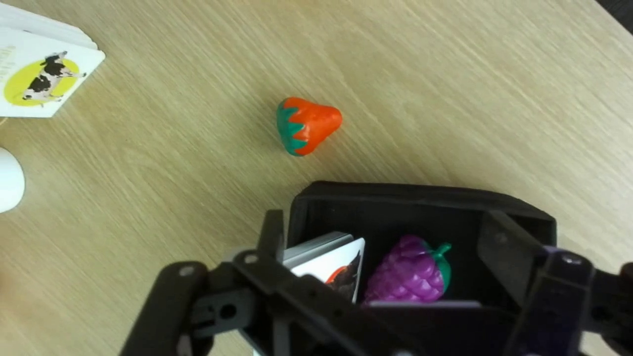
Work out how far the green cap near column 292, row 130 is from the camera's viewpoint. 26.0 cm.
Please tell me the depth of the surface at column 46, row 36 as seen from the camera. 27.0 cm.
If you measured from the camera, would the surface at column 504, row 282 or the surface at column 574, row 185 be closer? The surface at column 504, row 282.
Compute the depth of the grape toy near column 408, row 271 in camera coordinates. 25.7 cm.
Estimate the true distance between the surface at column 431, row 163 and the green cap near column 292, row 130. 11.6 cm.
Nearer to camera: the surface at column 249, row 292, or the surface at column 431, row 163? The surface at column 249, row 292.
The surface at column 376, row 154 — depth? 29.7 cm.
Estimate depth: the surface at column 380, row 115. 29.1 cm.
